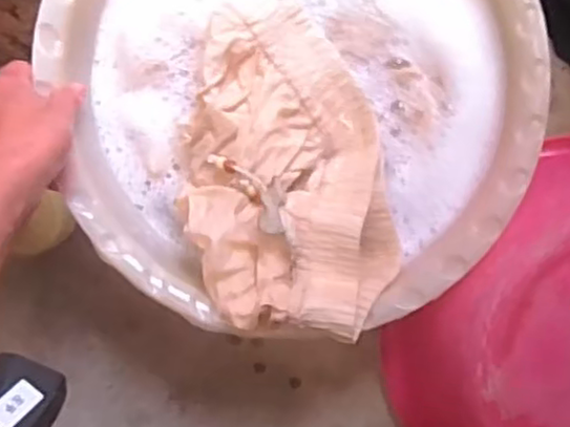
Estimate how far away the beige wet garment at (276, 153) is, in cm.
51.8
